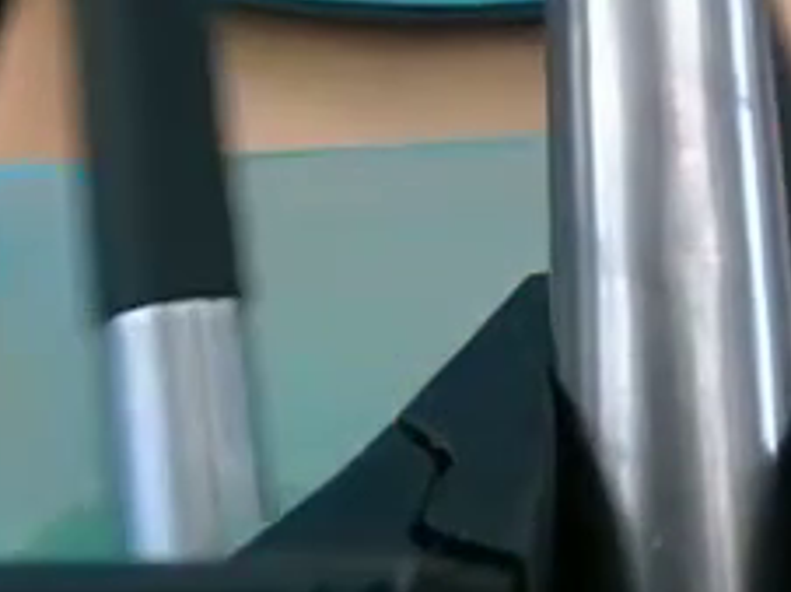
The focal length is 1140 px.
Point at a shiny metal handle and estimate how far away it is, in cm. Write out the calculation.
Position in the image: (673, 264)
Edge pixels: (555, 207), (782, 201)
Size in pixels = sqrt((782 - 555)**2 + (207 - 201)**2) = 227 px
True size ~ 1.7 cm
Distance = focal length * true size / size in pixels = 1140 * 1.7 / 227 = 8.5 cm
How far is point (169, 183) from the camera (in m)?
0.136
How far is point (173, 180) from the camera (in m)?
0.136
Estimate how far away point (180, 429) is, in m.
0.125
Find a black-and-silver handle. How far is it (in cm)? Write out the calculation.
Position in the image: (166, 271)
Edge pixels: (80, 89), (216, 76)
Size in pixels = sqrt((216 - 80)**2 + (89 - 76)**2) = 137 px
True size ~ 1.6 cm
Distance = focal length * true size / size in pixels = 1140 * 1.6 / 137 = 13.3 cm
